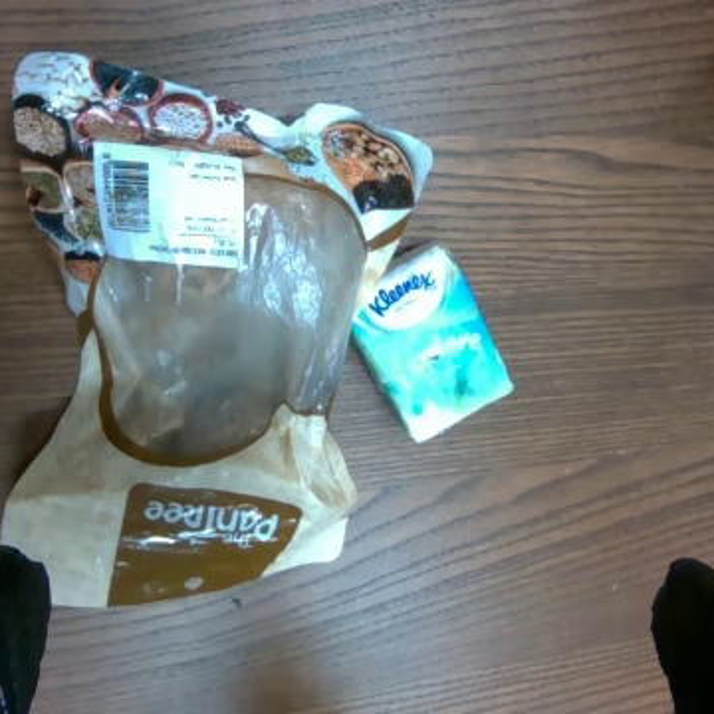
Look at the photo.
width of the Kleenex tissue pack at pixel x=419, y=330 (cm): 5.2
